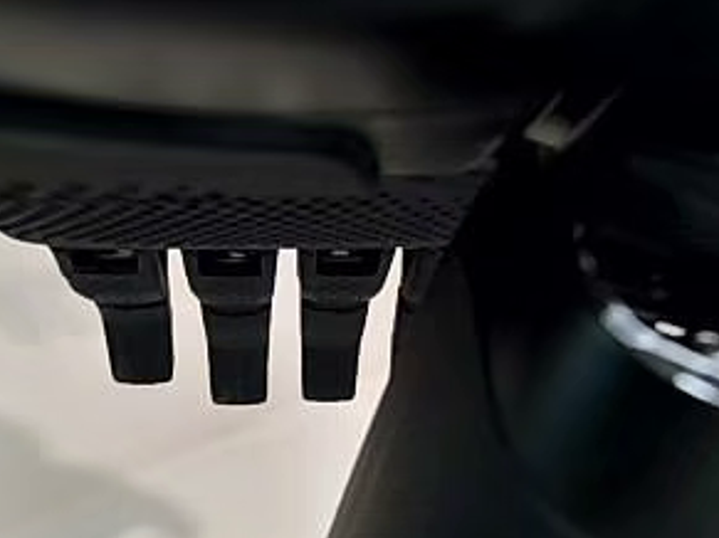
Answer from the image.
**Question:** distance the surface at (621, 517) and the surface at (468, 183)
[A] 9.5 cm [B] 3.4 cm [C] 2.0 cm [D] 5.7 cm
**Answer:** B

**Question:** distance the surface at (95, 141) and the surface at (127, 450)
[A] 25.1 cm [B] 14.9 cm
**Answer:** A

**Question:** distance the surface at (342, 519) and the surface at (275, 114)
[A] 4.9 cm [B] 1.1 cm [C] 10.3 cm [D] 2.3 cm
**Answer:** A

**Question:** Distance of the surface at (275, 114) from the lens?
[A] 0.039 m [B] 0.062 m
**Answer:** B

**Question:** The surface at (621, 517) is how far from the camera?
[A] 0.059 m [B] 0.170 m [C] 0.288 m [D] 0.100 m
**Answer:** A

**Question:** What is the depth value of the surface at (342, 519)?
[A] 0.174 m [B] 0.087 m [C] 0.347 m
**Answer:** B

